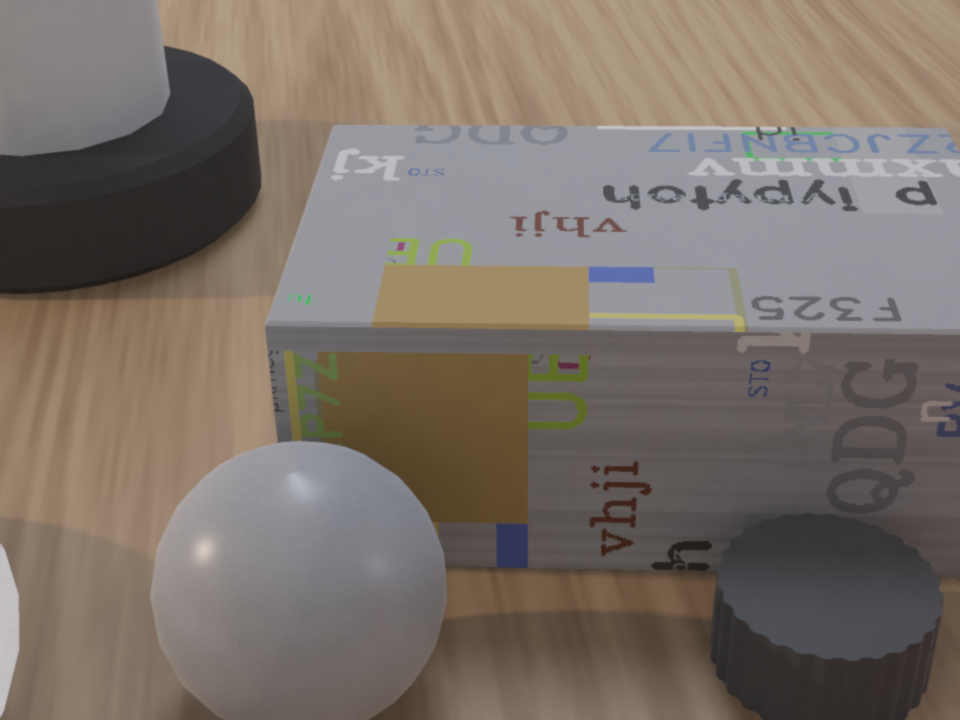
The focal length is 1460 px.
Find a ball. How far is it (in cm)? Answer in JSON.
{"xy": [299, 586], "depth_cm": 25.6}
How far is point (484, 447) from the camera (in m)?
0.312
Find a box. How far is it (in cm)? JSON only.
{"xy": [633, 334], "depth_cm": 29.5}
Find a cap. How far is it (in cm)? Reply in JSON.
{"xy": [824, 620], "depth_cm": 28.4}
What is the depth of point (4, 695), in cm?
26.7
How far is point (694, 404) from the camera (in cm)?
30.4
